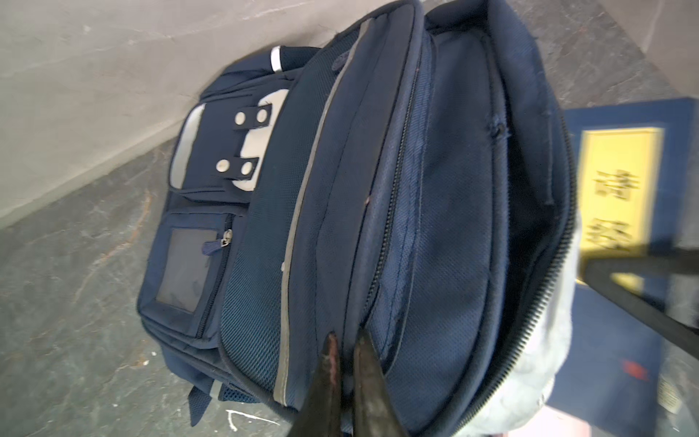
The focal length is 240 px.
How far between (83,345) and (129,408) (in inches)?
4.12

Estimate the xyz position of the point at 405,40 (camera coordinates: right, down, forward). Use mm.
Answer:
(28, -77, 119)

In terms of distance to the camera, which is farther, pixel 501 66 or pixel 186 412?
pixel 186 412

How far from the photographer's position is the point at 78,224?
364 mm

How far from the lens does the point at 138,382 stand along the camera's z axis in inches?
12.70

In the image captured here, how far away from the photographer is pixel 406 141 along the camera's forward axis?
10.3cm

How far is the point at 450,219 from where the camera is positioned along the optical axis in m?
0.10

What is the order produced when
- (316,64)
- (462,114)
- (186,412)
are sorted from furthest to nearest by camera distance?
(186,412) → (316,64) → (462,114)

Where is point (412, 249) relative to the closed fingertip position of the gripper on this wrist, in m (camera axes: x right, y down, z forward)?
(0.027, -0.035, 0.006)

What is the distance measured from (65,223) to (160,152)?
0.17 meters

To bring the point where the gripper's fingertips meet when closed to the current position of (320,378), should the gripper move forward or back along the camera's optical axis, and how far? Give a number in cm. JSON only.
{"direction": "back", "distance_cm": 2.1}

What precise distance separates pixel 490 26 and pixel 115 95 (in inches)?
17.42

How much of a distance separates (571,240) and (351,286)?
2.98 inches

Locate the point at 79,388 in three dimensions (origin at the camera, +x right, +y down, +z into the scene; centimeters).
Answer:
(-35.9, 22.5, 32.5)

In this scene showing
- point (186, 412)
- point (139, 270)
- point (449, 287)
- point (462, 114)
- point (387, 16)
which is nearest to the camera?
point (449, 287)

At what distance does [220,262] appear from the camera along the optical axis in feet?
0.82

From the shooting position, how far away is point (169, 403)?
12.45 inches

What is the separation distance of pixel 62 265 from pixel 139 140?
0.658 ft

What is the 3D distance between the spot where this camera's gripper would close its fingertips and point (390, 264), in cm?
3.5

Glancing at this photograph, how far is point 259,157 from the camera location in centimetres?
26.1

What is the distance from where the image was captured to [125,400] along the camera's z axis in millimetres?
319

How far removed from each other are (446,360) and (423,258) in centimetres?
3.5

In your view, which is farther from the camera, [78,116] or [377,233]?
[78,116]

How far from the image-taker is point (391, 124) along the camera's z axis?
0.10m

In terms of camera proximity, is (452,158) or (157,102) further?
(157,102)

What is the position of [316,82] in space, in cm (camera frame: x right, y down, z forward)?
(-2.5, -9.2, 19.1)

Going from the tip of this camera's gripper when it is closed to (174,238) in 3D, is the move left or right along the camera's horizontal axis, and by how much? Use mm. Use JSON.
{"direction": "left", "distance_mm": 201}
